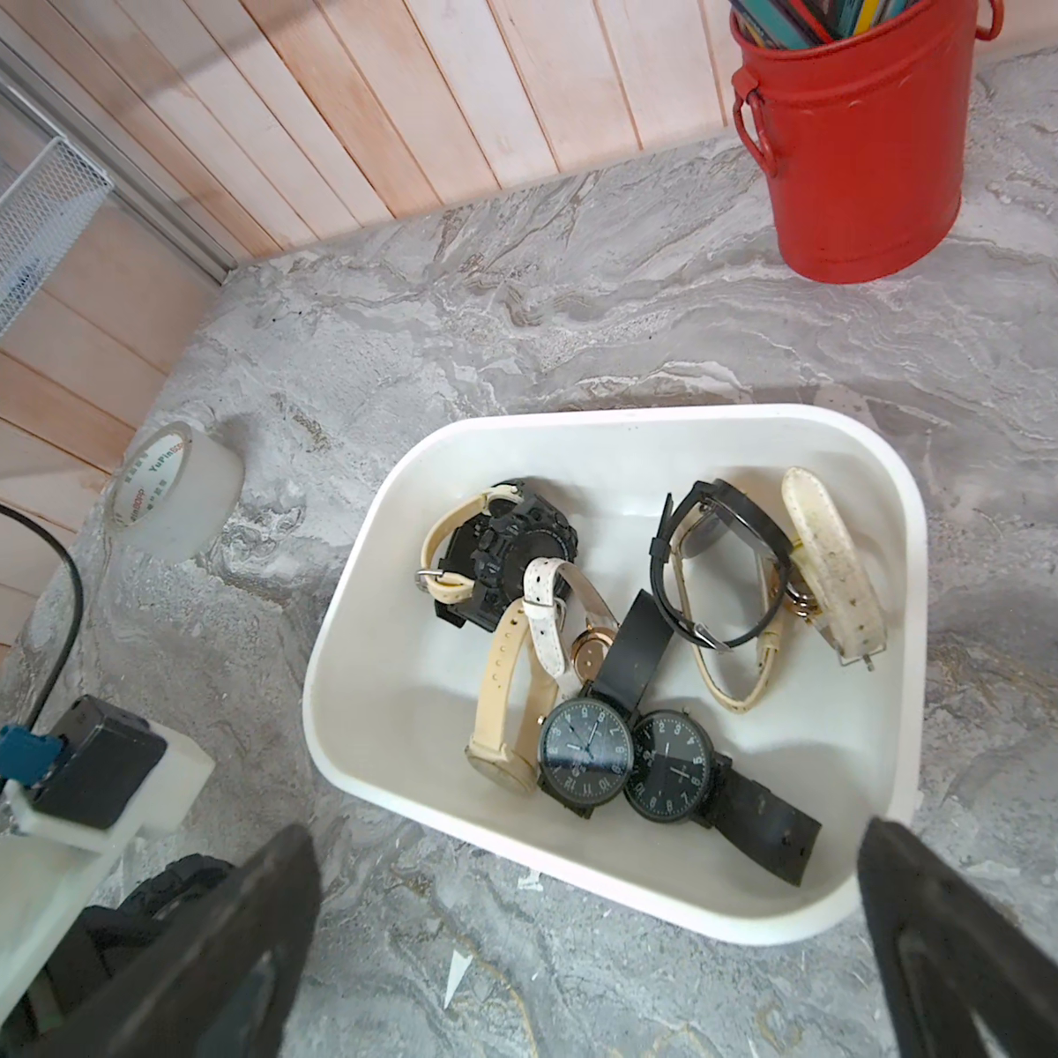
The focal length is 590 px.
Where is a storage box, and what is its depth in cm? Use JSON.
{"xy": [827, 740], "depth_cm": 22.7}
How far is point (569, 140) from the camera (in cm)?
48.7
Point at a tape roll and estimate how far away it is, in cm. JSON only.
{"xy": [181, 479], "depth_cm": 45.4}
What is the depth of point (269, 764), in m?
0.355
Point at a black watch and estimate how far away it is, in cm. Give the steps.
Pixel: (686, 780)
Opposite edges: (633, 751), (817, 835)
Size in the image = √((817 − 633)² + (835 − 751)²) = 202 px
Physical size ≈ 7.8 cm
Depth = focal length × physical size / size in the image = 590 × 7.8 / 202 = 22.8 cm
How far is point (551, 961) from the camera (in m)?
0.242
